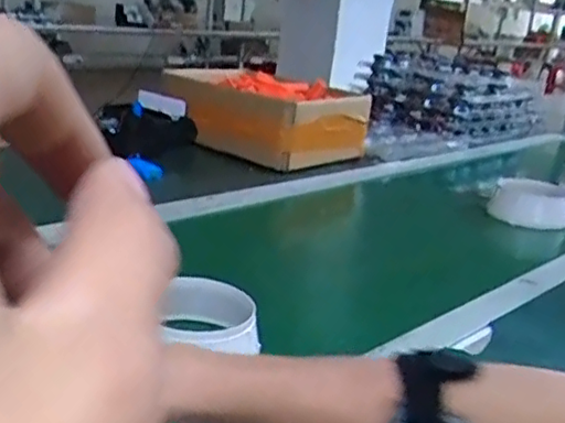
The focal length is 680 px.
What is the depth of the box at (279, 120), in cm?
140.2
